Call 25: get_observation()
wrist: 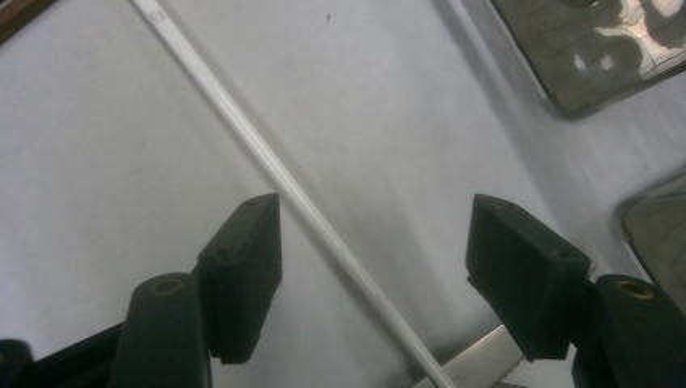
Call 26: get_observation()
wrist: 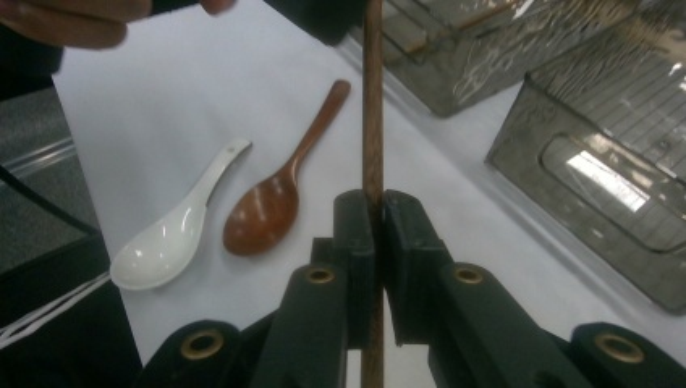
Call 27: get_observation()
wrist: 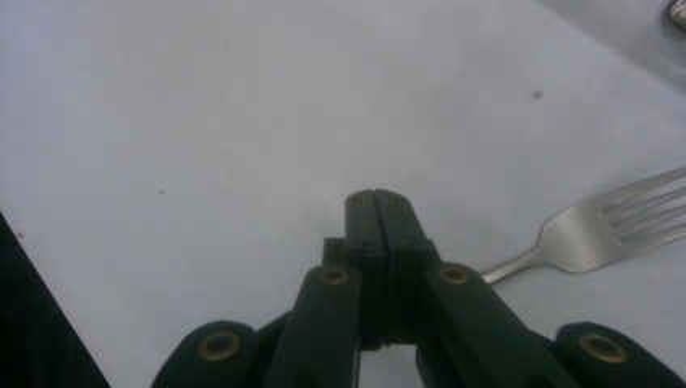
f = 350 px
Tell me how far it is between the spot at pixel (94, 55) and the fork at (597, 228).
About 0.238 m apart.

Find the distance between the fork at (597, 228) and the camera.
About 0.131 m from the camera.

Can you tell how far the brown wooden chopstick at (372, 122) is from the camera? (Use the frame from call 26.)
Roughly 0.090 m.

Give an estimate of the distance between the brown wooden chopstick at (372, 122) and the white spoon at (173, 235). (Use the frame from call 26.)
Somewhere around 0.180 m.

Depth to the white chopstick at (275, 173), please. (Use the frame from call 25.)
It's 0.137 m away.

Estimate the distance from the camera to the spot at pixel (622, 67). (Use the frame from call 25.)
About 0.115 m.

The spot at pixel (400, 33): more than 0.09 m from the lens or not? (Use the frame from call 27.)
Yes.

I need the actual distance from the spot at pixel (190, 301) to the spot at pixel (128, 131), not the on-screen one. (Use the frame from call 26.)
Straight line: 0.160 m.

